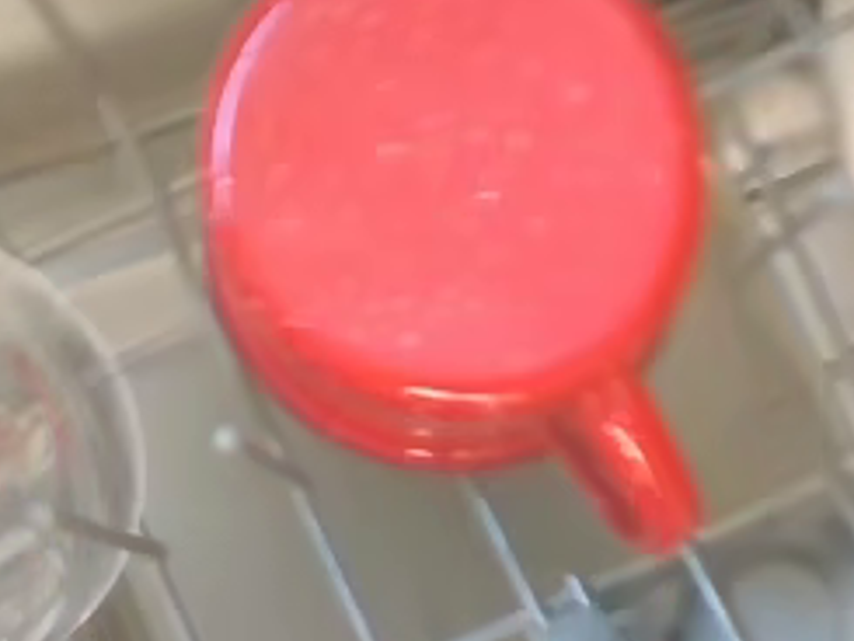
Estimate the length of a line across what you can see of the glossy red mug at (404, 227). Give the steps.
Actual size ≈ 7.7 cm
Edges: (208, 224), (703, 234)
Size in the image = √((703 - 208)² + (234 - 224)²) = 495 px
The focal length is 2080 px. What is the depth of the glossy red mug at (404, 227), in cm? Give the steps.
Depth = focal length · actual size / size in the image = 2080 · 7.7 / 495 = 32.4 cm
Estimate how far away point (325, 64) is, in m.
0.32
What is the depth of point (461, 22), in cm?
32.4
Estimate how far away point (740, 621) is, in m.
0.41
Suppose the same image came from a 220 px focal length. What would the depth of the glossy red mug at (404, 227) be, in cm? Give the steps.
Depth = focal length · actual size / size in the image = 220 · 7.7 / 495 = 3.4 cm
